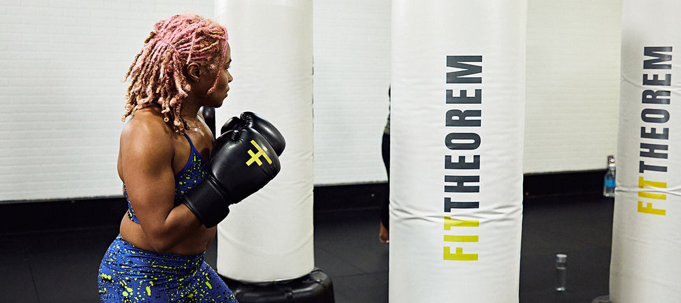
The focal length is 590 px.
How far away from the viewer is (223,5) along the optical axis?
9.47 ft

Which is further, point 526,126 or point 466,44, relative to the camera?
point 526,126

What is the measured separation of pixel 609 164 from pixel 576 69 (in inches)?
53.1

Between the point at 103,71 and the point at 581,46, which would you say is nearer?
the point at 103,71

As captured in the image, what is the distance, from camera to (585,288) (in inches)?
153

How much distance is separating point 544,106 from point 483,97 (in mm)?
5519

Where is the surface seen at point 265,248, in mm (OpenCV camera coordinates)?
(-374, 487, 2934)

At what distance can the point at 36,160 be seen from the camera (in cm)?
519

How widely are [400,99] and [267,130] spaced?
19.7 inches

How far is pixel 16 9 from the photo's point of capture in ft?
16.3

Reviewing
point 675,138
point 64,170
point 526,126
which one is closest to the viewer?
point 675,138

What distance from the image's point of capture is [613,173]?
755 centimetres

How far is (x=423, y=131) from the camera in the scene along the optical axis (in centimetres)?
205

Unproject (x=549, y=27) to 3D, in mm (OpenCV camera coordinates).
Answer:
(2514, -1484, 7023)

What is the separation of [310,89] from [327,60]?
3.08m

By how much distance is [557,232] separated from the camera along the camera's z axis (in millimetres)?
5500

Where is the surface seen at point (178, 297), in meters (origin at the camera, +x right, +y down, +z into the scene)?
(-0.48, 0.43, 1.74)

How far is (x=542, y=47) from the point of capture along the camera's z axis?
7.01 meters

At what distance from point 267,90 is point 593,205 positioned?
5.26m

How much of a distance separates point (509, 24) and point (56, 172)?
4571 millimetres

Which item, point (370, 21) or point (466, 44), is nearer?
point (466, 44)

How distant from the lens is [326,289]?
3.11 m

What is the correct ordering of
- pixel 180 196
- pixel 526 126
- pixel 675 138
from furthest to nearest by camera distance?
pixel 526 126 > pixel 675 138 > pixel 180 196
